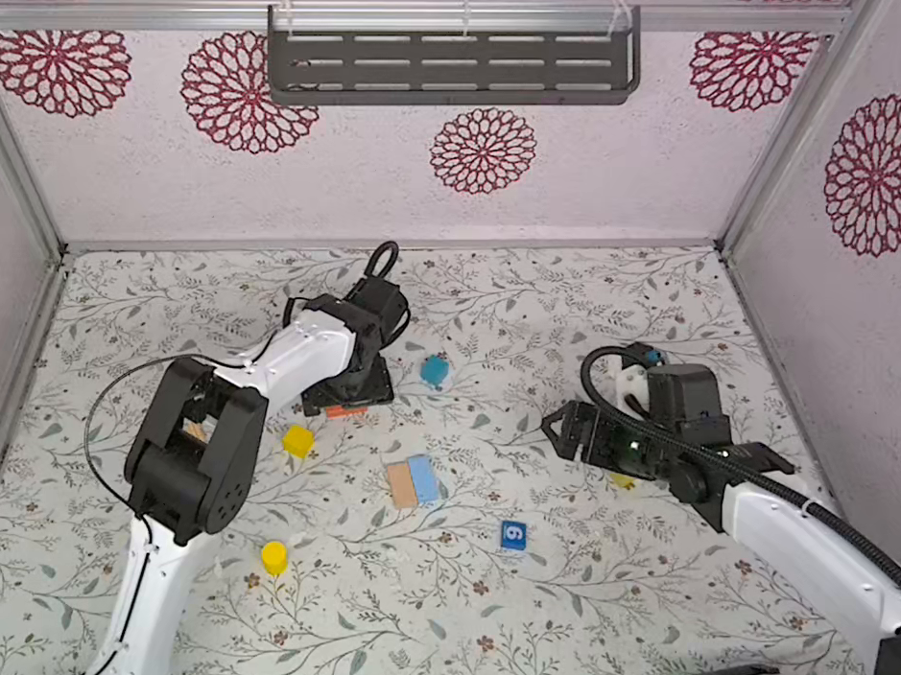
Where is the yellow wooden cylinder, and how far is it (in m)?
(273, 557), 0.868 m
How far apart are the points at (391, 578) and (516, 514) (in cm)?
18.5
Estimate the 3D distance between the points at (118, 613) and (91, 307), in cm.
63.9
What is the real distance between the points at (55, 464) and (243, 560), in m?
0.299
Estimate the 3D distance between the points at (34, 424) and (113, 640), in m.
0.480
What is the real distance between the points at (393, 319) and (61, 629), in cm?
53.5
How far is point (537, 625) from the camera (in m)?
0.842
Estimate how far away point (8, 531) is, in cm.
91.4
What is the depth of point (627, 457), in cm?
76.1
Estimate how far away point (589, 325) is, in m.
1.136
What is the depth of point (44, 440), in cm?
101.1
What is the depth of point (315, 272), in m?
1.204
